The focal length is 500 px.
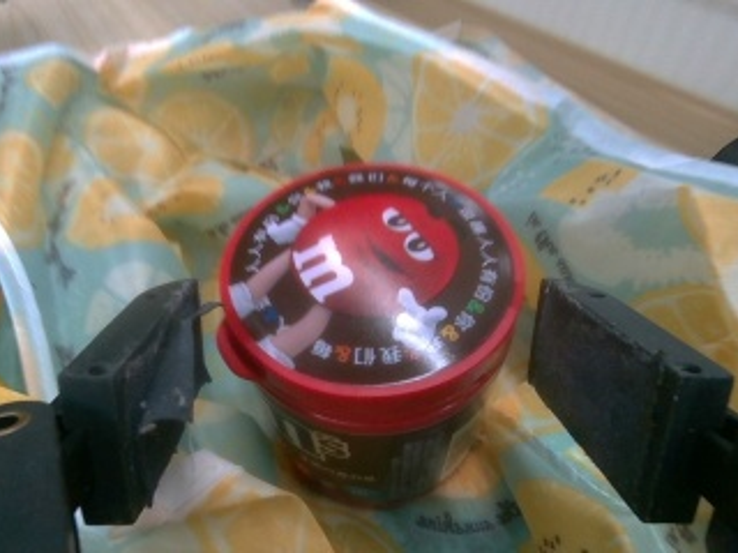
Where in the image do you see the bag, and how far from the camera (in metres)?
(63, 173), 0.167 metres

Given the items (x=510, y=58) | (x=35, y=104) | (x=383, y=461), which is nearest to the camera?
(x=383, y=461)

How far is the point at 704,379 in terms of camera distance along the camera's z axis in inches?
2.67

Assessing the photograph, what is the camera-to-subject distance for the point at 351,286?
0.083m

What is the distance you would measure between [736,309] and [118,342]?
0.116 metres

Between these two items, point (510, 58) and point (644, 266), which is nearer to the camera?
point (644, 266)

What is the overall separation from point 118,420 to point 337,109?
0.168 meters

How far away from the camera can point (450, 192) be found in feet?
0.313

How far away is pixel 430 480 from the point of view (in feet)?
0.438

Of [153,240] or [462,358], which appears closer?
[462,358]

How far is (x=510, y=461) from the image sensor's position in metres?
0.136

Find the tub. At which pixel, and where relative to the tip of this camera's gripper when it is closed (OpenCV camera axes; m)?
[370, 312], offset (0.002, -0.001, -0.032)

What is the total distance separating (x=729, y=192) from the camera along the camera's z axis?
0.118 m

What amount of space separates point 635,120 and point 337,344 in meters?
0.239

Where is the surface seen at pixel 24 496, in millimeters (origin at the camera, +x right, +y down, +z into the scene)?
(-35, 22, 47)

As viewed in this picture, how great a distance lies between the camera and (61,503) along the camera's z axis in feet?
0.154

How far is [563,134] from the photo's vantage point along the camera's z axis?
6.27 inches

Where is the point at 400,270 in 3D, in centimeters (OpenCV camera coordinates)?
(0.5, -0.1, 8.4)

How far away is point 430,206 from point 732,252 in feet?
0.221
